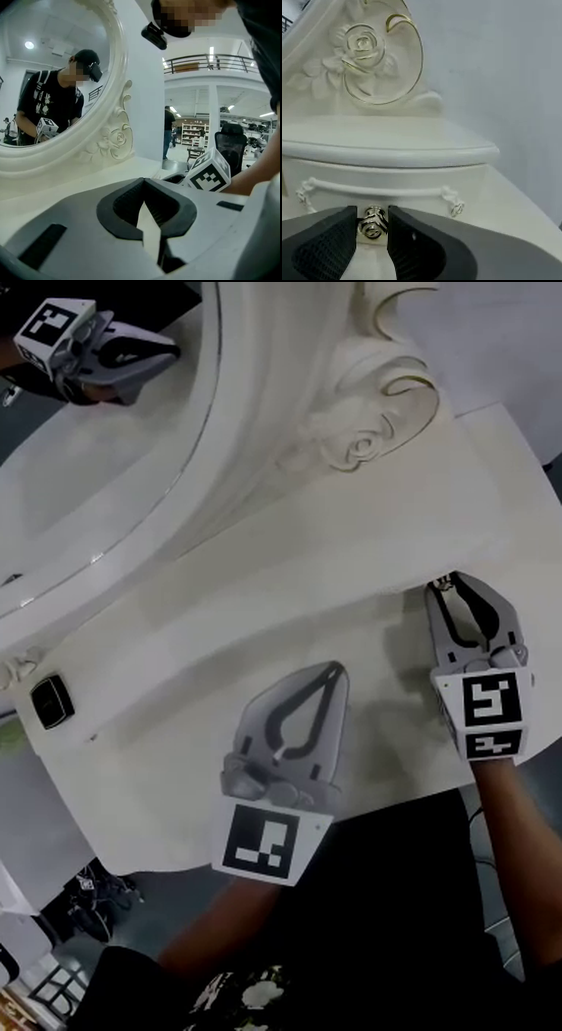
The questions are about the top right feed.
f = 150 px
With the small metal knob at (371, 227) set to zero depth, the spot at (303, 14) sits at 0.039 meters.
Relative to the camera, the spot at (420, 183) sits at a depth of 0.114 meters.
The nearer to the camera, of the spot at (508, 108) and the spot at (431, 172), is the spot at (431, 172).
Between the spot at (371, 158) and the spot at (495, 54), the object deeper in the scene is the spot at (495, 54).
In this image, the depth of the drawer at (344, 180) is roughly 0.098 meters.
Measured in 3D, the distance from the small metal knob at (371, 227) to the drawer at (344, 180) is 0.039 meters.
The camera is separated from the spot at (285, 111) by 0.182 meters.
